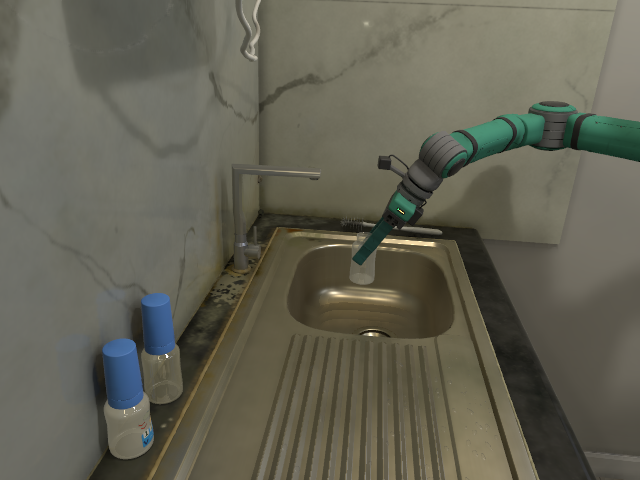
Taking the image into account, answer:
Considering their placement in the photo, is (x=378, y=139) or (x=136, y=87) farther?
(x=378, y=139)

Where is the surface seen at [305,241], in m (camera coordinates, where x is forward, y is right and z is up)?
(1.408, -0.040, -0.004)

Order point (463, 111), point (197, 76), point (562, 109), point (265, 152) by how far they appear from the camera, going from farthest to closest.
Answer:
point (265, 152), point (463, 111), point (562, 109), point (197, 76)

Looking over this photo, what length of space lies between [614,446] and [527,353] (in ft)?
3.84

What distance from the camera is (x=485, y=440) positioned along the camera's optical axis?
74.5cm

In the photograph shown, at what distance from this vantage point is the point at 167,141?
0.82 meters

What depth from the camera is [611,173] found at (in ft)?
4.69

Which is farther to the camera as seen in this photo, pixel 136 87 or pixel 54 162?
pixel 136 87

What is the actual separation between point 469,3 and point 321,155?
54.9cm

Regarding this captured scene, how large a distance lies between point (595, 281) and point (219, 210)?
115.3 centimetres

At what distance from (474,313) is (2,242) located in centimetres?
86.7

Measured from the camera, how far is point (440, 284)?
1.28 meters

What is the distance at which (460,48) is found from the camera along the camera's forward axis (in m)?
1.34

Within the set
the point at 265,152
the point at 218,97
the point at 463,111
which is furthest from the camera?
the point at 265,152

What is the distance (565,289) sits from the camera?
5.174 ft

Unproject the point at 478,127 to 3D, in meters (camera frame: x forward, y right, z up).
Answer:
(1.061, 0.328, 0.233)

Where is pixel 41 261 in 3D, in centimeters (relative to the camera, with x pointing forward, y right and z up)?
(52.4, -28.5, -2.2)

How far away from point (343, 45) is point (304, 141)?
28.1cm

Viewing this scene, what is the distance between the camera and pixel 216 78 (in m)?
1.05

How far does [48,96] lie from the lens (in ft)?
1.69

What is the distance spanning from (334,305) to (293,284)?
21.7 cm

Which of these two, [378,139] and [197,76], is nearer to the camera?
[197,76]

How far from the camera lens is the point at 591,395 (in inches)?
67.41
